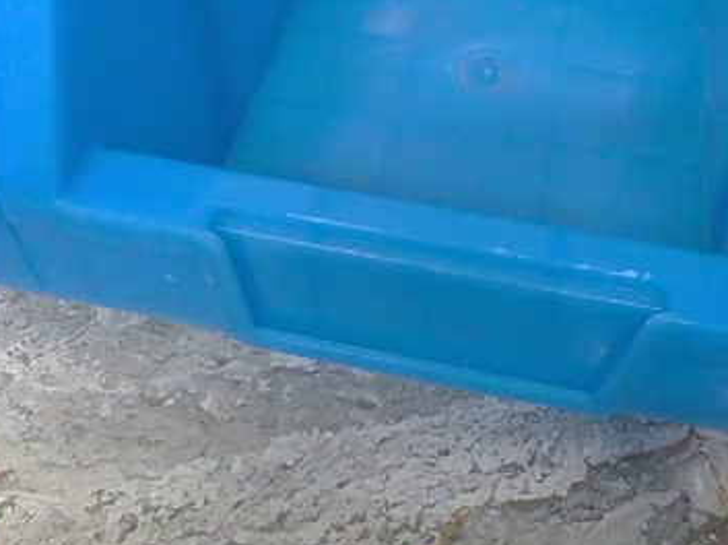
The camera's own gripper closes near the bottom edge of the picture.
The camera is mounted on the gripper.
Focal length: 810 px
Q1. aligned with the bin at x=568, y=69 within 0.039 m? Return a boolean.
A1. False

